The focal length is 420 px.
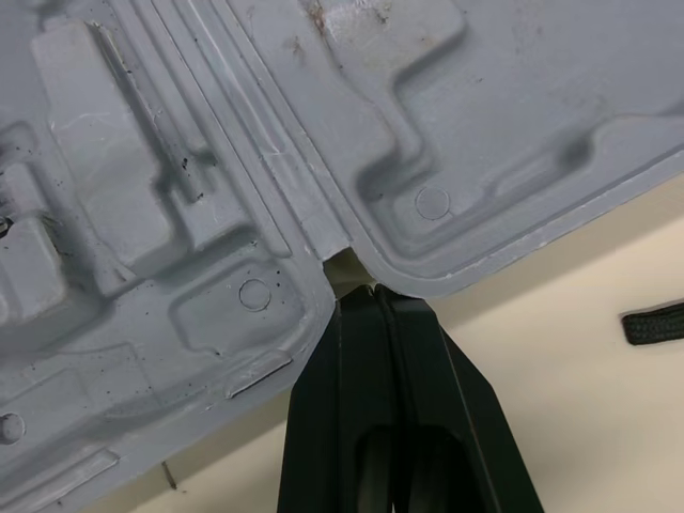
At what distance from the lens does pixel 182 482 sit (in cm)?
12.5

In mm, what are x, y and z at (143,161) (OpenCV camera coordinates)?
(-49, -24, 101)

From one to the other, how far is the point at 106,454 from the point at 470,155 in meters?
0.114

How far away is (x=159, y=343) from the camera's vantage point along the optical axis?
0.356 ft

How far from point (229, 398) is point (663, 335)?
118 millimetres

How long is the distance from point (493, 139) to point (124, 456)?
0.383ft

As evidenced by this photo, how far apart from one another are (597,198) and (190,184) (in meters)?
0.094

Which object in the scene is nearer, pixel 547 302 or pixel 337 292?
pixel 337 292

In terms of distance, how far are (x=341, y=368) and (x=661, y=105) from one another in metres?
0.096

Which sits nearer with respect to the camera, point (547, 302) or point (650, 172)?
point (650, 172)

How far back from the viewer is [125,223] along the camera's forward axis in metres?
0.100

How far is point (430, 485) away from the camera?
60mm

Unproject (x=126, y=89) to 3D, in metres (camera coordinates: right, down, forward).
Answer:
(-0.057, -0.044, 0.107)

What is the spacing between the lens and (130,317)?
0.361ft

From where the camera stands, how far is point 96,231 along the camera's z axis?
0.101m

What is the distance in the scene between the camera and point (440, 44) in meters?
0.104

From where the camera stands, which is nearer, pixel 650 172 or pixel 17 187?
pixel 650 172

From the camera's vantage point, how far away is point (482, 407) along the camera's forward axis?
62mm

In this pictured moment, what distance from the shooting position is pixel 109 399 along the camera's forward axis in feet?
0.349

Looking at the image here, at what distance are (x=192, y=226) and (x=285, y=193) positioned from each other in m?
0.027

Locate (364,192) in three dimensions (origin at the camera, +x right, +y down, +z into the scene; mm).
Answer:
(5, -15, 98)
